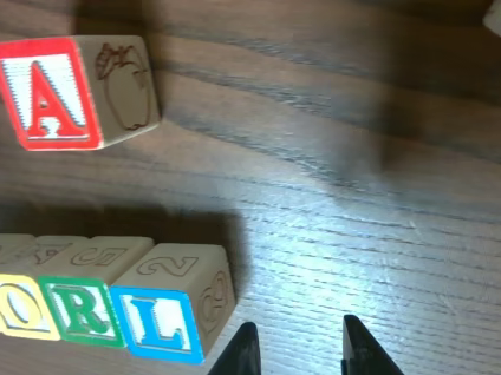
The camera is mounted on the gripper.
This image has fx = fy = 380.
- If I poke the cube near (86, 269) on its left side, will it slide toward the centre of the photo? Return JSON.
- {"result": "yes"}
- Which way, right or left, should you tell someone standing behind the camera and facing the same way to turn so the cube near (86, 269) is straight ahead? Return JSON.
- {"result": "left"}
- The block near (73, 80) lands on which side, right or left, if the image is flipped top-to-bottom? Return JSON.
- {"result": "left"}
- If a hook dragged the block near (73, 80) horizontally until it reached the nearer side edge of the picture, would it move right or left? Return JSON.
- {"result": "left"}
